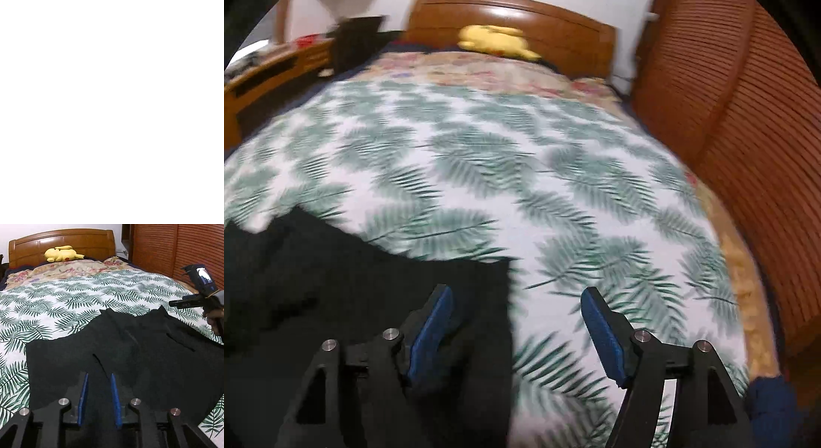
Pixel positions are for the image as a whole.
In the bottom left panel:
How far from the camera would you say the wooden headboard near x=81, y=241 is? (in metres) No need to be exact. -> about 1.37 meters
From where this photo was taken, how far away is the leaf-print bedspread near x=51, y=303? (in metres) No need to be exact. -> about 0.49 meters
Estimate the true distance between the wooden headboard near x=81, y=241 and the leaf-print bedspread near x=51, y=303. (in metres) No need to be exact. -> about 1.43 meters
